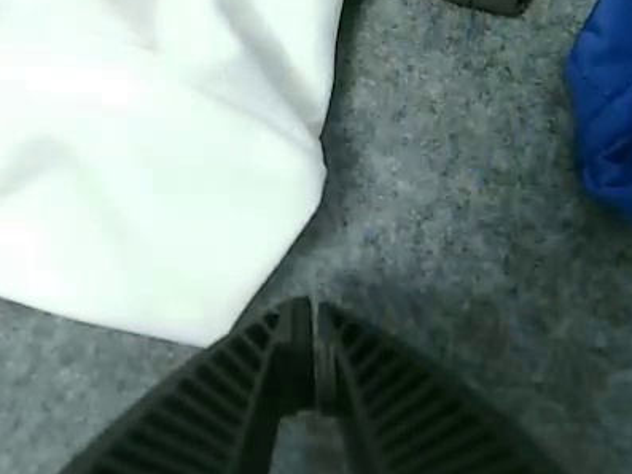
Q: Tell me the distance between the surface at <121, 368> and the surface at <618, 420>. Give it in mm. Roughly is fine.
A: Straight line: 105 mm.
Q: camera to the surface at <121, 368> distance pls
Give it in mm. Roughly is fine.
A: About 152 mm from the camera.
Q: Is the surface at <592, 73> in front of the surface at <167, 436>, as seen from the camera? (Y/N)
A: N
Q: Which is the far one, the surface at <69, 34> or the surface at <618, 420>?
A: That would be the surface at <618, 420>.
